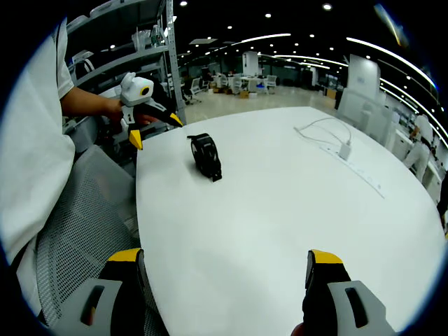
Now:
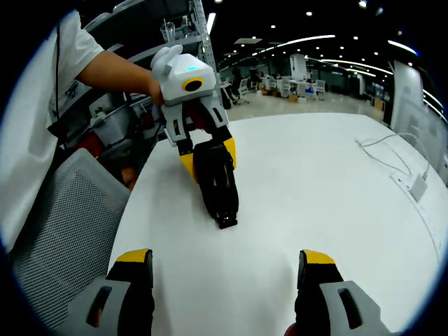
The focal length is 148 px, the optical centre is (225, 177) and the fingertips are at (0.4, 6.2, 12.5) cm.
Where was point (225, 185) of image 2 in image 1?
[214, 156]
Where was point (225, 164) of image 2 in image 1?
[213, 145]
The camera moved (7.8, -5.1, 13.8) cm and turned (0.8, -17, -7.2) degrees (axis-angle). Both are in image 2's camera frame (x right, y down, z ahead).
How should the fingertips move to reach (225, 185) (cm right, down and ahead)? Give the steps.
In image 1: (214, 156)
Lens distortion: small
Corrected for the turn = (214, 156) rotated by (-0.8, 17, 7.2) degrees = (261, 159)
Disparity in x = 261 − 225 = 36 px
Pixels from centre = 261 − 225 = 36 px
Depth = (focal length × move right − pixels from centre × move ahead) / disparity = (148 × 7.8 − 36 × 13.8) / 36 = (1154.4 − 496.8) / 36 = 657.6 / 36 = 18.3 cm
Right of the camera = (x − centre x) × depth / focal length = (225 − 225) × 18.3 / 148 = 0.0 cm
Down from the camera = (y − centre y) × depth / focal length = (185 − 177) × 18.3 / 148 = 1.0 cm
From the fingertips = (right, down, depth) − fingertips = (0.0, 1.0, 18.3) − (0.4, 6.2, 12.5) = (-0.4, -5.2, 5.8) cm
Is that point where the fingertips would close? no
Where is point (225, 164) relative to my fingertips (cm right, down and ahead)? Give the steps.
In image 1: (213, 145)
Lens distortion: small
Corrected for the turn = (213, 145) rotated by (-0.8, 17, 7.2) degrees = (261, 148)
Disparity in x = 261 − 225 = 36 px
Pixels from centre = 261 − 225 = 36 px
Depth = (focal length × move right − pixels from centre × move ahead) / disparity = (148 × 7.8 − 36 × 13.8) / 36 = (1154.4 − 496.8) / 36 = 657.6 / 36 = 18.3 cm
Right of the camera = (x − centre x) × depth / focal length = (225 − 225) × 18.3 / 148 = 0.0 cm
Down from the camera = (y − centre y) × depth / focal length = (164 − 177) × 18.3 / 148 = -1.6 cm
From the fingertips = (right, down, depth) − fingertips = (0.0, -1.6, 18.3) − (0.4, 6.2, 12.5) = (-0.4, -7.8, 5.8) cm
Is that point where the fingertips would close? no
